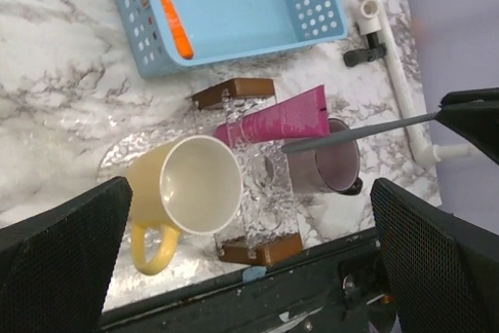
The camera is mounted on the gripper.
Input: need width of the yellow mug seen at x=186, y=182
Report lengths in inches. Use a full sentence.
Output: The width of the yellow mug seen at x=186, y=182 is 4.2 in.
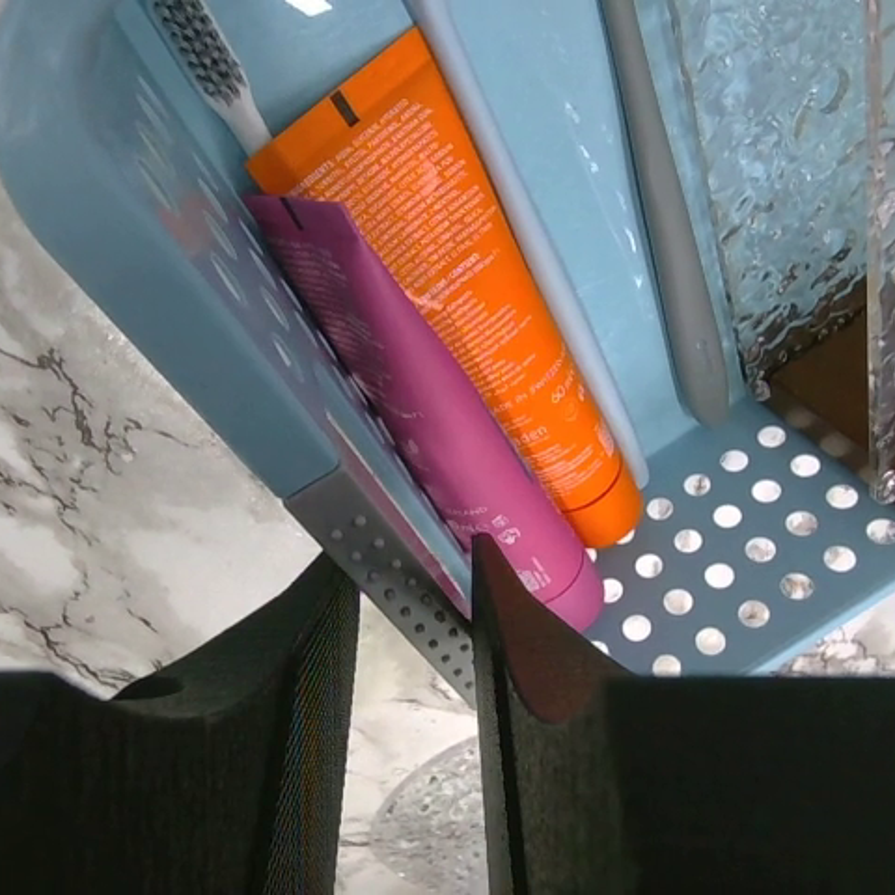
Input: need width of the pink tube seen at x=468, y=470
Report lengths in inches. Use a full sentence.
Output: The width of the pink tube seen at x=468, y=470 is 0.8 in.
